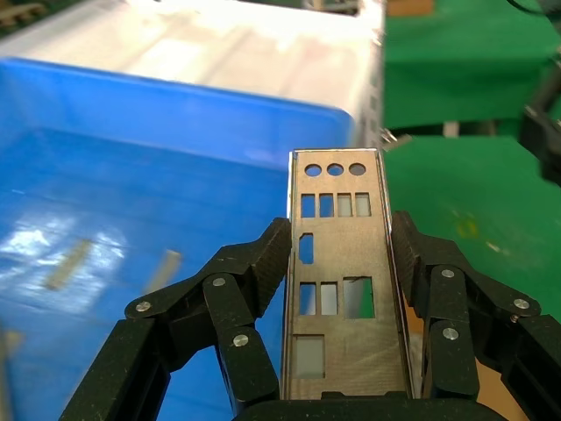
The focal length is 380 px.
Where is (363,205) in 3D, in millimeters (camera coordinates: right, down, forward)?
(40, -2, 179)

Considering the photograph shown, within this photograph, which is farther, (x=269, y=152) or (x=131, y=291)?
(x=269, y=152)

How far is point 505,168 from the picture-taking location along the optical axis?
0.701 metres

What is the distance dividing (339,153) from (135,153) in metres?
0.247

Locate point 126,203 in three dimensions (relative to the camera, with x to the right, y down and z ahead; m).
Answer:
(-0.126, -0.005, 0.327)

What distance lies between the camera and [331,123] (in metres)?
0.320

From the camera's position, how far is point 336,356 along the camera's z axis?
140 millimetres

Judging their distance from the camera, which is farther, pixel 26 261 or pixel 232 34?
pixel 232 34

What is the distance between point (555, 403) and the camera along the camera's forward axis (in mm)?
81

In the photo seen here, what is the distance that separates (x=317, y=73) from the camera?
502 mm

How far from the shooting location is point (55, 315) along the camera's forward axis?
256 mm

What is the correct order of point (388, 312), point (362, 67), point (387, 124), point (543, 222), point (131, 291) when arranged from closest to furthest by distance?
point (388, 312) < point (131, 291) < point (362, 67) < point (543, 222) < point (387, 124)

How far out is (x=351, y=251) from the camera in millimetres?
164

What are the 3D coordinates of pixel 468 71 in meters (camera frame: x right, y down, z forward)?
(0.599, -0.443, 1.165)

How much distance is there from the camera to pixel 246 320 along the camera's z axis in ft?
0.326

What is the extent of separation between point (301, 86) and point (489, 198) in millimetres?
414

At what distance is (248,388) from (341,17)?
2.161ft

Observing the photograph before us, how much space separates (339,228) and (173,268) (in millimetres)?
151

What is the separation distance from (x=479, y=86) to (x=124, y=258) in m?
1.248

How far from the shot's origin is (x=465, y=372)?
0.078 metres

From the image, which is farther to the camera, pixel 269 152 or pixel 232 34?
pixel 232 34

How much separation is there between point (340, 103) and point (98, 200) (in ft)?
0.895

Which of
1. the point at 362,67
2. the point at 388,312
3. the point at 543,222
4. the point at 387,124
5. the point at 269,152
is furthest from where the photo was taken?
the point at 387,124
